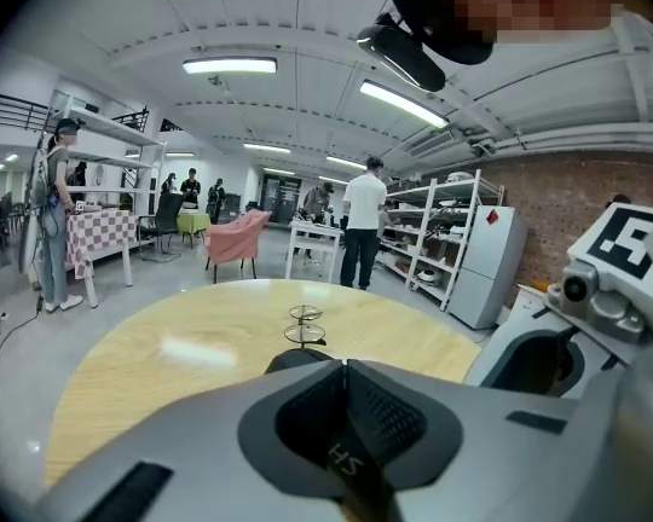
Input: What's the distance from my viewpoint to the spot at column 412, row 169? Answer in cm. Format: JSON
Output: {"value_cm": 431.8}
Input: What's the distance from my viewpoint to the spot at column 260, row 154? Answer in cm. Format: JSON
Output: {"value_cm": 525.9}
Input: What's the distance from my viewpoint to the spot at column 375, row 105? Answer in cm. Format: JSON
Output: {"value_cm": 242.0}
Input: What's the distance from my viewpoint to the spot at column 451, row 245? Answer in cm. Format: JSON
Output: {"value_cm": 281.6}
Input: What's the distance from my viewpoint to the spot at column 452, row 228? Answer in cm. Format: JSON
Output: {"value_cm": 225.9}
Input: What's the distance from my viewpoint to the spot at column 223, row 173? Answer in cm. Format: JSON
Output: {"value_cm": 525.8}
